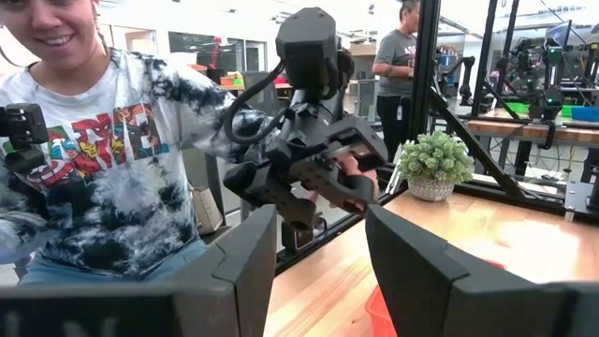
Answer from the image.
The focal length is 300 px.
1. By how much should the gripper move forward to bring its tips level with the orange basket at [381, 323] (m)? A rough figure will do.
0.12 m
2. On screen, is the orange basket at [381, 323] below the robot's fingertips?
Yes
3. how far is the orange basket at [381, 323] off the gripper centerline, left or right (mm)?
Right 70 mm
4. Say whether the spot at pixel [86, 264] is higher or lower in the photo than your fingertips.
Lower
